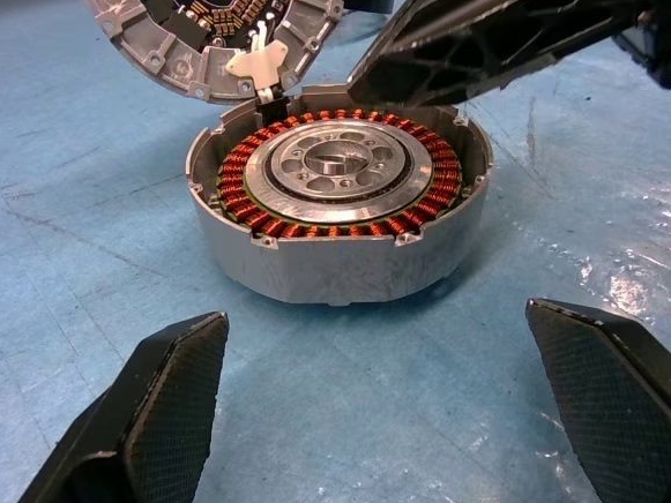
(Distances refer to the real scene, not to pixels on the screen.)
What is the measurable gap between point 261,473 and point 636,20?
126 millimetres

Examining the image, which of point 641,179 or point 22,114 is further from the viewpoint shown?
point 22,114

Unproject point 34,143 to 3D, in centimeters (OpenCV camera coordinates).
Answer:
(-14.9, -5.3, 22.3)

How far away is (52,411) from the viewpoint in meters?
0.120

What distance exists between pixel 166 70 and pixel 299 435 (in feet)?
0.426

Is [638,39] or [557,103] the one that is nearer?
[638,39]

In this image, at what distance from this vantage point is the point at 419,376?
0.122m

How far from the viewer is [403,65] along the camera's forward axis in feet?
0.367

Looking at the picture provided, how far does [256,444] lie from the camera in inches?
4.36

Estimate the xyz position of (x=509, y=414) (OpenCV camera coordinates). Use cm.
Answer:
(4.4, 4.1, 11.3)

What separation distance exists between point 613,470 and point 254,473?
0.245 feet

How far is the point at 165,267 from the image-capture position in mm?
157

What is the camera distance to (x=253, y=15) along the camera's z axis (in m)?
0.170

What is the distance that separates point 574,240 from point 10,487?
0.587 feet

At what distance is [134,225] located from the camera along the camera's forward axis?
174mm

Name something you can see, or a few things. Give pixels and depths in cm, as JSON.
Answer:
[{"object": "housing", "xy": [334, 209], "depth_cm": 12.9}]

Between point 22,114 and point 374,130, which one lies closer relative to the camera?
point 374,130

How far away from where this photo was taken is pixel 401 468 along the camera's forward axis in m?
0.105
